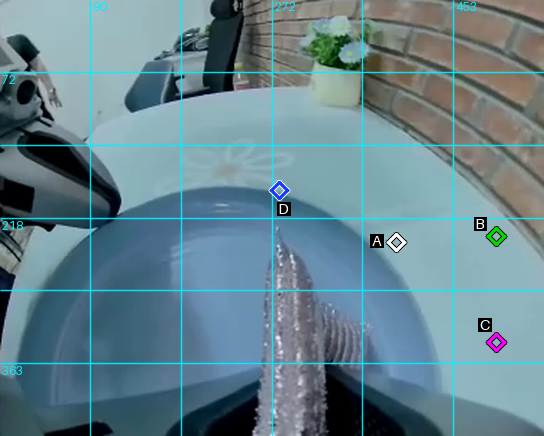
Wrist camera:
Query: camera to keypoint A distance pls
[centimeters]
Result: 16.7 centimeters
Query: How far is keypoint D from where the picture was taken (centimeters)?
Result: 22.1 centimeters
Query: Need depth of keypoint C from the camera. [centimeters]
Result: 9.1 centimeters
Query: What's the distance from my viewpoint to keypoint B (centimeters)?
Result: 16.9 centimeters
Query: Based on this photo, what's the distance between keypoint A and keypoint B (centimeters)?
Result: 14.6 centimeters
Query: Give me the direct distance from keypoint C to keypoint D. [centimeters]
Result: 23.5 centimeters
